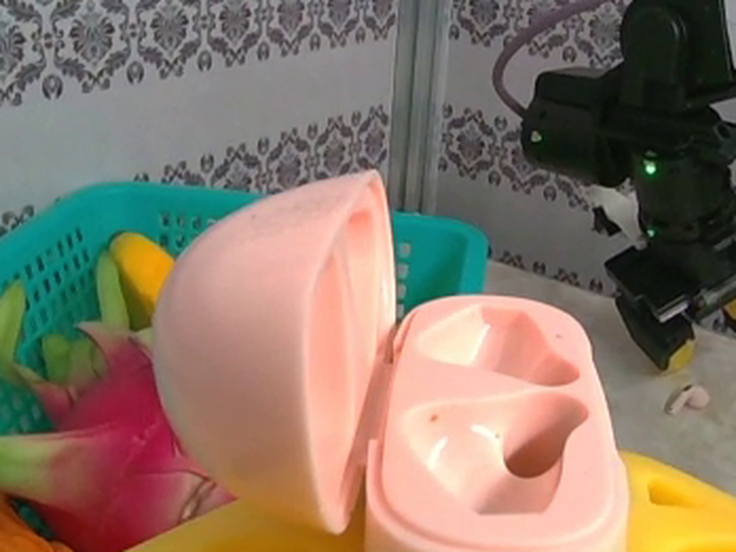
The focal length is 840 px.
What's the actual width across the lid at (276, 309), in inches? About 0.8 inches.
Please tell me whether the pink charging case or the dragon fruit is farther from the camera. The dragon fruit.
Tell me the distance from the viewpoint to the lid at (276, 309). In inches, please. About 2.6 inches.
